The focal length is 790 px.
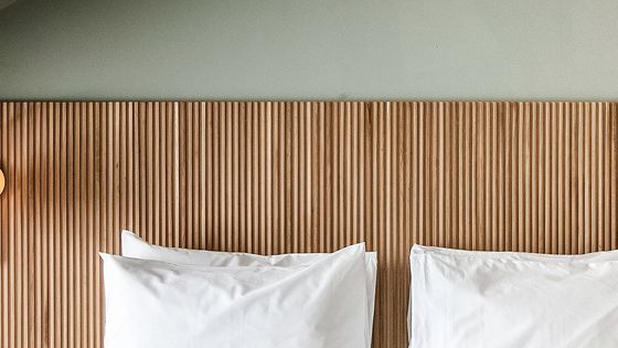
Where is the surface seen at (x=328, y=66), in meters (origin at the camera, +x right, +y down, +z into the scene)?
(0.06, -0.34, 2.48)

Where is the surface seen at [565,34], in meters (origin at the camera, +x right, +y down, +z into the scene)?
(0.81, -0.44, 2.45)

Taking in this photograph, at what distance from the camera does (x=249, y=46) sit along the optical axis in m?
2.48

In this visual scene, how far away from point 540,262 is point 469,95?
563mm

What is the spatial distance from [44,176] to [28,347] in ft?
1.75

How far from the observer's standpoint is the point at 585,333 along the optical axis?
2078mm

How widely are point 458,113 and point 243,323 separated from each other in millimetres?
925

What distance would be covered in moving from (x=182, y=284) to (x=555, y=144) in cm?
121

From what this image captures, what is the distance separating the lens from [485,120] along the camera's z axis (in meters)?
2.44

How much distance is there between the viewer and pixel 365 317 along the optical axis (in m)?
2.26

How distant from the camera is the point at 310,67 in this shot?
2.48m

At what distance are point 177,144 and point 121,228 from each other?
0.31 m

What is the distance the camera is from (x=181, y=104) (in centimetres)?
246

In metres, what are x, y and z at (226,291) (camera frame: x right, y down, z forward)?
(-0.22, 0.32, 2.17)

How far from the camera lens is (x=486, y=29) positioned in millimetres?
2455

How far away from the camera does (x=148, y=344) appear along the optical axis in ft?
6.96

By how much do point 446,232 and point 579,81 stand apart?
64 cm

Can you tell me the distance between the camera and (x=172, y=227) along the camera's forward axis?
2.47 m
